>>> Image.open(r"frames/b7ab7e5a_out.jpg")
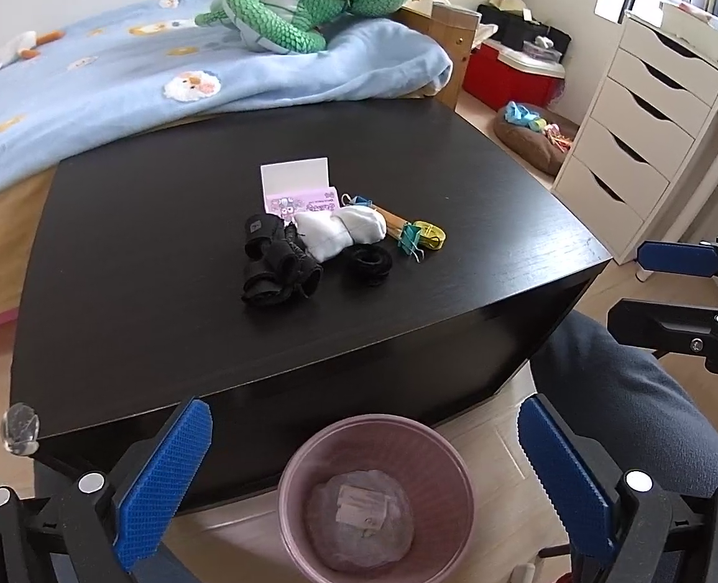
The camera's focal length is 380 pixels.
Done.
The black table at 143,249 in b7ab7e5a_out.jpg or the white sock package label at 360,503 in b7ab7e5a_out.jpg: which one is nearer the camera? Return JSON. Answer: {"estimate": "black table"}
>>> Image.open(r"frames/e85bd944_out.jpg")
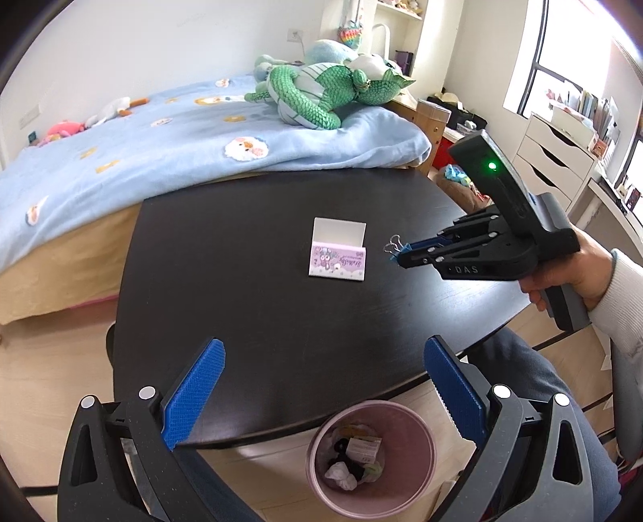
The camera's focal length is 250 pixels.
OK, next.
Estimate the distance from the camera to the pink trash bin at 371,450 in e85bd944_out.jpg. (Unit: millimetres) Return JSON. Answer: {"estimate_mm": 417}
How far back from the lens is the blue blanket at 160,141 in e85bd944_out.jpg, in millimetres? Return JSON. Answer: {"estimate_mm": 454}
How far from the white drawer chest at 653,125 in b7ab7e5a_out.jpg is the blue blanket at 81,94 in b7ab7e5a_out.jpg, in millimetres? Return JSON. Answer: {"estimate_mm": 1271}
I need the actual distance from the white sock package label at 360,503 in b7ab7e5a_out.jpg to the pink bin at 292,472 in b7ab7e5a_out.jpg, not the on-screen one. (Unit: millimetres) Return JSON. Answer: {"estimate_mm": 191}
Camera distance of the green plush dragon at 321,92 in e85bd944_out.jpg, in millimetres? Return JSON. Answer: {"estimate_mm": 453}
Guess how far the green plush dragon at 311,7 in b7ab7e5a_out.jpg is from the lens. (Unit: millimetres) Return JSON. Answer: {"estimate_mm": 508}
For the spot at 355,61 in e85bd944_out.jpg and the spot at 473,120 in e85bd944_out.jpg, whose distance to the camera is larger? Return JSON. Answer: {"estimate": "spot at 473,120 in e85bd944_out.jpg"}
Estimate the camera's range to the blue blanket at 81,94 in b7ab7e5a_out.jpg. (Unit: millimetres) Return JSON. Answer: {"estimate_mm": 444}
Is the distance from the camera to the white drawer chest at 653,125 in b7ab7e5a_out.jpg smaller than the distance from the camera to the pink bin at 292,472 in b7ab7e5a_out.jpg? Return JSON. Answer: {"estimate": false}
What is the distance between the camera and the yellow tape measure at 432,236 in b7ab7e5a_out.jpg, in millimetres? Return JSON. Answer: {"estimate_mm": 321}
